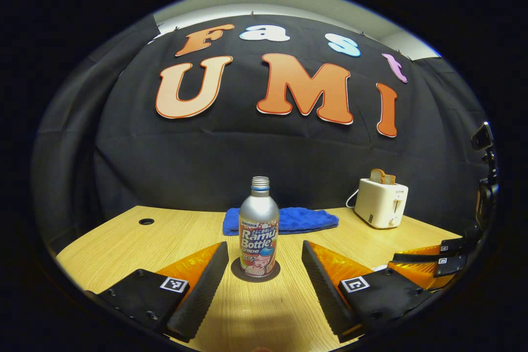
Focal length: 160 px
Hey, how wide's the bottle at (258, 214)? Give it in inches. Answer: roughly 2 in
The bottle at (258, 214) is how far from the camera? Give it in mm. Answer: roughly 198 mm
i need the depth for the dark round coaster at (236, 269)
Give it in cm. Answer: roughly 23 cm
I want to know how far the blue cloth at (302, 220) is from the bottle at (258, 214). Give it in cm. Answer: roughly 27 cm
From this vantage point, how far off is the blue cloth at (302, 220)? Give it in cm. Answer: roughly 43 cm
